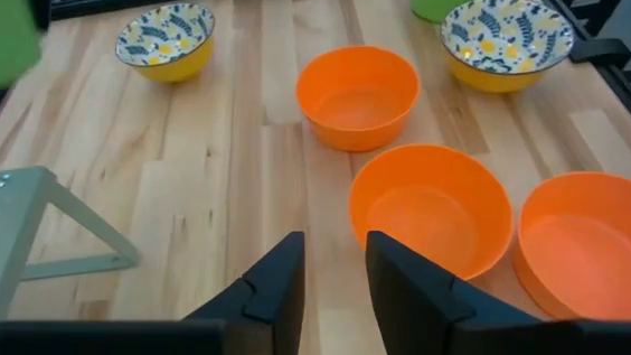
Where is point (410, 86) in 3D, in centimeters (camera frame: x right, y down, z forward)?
(9.4, -9.0, 36.5)

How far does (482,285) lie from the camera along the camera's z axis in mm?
282

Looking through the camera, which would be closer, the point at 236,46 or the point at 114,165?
the point at 114,165

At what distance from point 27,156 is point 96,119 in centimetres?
8.7

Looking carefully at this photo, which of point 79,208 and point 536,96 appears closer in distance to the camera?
point 79,208

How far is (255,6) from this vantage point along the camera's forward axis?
537mm

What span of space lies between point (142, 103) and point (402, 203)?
334 mm

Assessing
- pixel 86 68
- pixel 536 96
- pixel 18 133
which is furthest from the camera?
pixel 86 68

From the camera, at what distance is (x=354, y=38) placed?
0.470 meters

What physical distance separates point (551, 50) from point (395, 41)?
16.8cm

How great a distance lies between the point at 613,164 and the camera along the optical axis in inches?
13.01

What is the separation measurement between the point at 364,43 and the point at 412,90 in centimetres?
13.5

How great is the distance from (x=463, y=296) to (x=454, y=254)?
0.245 meters

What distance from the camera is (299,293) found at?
0.085 metres

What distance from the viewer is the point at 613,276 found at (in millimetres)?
273

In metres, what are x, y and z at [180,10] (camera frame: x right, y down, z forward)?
(-0.174, -0.215, 0.466)

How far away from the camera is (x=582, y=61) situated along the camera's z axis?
402 mm

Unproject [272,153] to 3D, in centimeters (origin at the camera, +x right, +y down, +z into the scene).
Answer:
(-4.5, -2.4, 37.6)

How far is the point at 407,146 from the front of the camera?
0.306 meters

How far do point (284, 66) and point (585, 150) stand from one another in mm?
329

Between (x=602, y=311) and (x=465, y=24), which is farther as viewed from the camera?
(x=465, y=24)

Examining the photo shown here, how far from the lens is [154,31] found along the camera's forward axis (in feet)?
1.533

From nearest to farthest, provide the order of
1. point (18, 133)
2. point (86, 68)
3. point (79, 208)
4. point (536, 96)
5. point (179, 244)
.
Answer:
point (79, 208) → point (179, 244) → point (536, 96) → point (18, 133) → point (86, 68)
